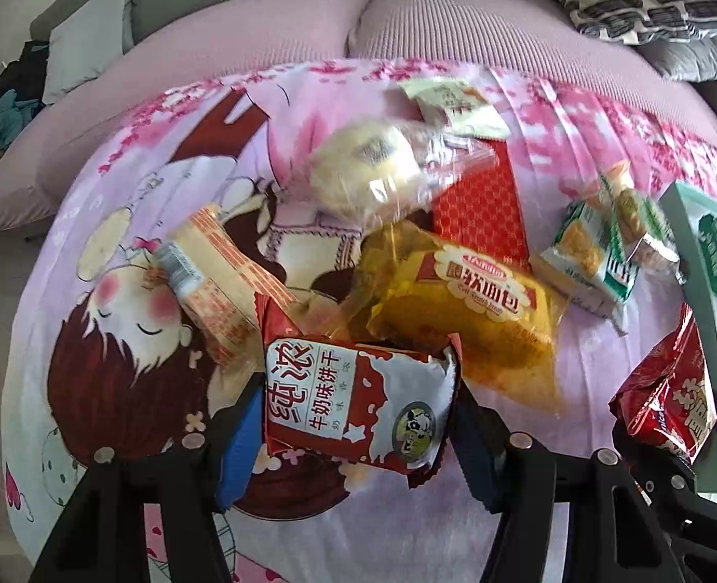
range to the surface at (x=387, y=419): 99 mm.
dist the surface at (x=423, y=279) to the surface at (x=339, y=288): 65 mm.
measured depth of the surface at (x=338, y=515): 123 mm.
